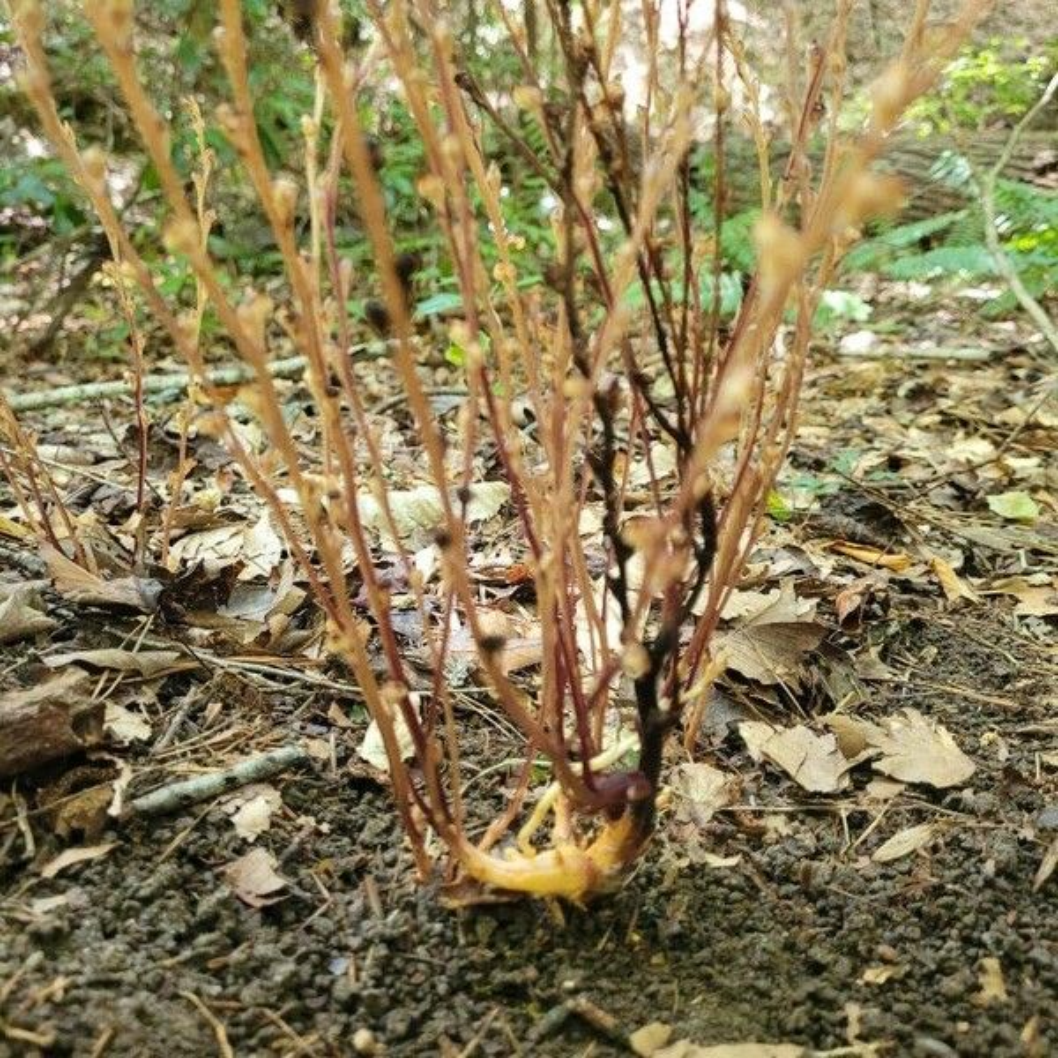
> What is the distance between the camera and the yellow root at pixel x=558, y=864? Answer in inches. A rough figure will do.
~18 in
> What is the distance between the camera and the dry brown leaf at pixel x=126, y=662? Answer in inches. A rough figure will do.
~22 in
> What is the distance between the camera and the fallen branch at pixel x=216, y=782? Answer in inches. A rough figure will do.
~20 in
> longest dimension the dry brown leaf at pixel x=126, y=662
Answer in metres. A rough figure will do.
~0.05 m
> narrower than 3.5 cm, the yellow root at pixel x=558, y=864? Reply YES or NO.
YES
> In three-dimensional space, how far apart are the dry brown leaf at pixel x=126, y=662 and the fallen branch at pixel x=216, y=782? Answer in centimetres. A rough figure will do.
~7 cm
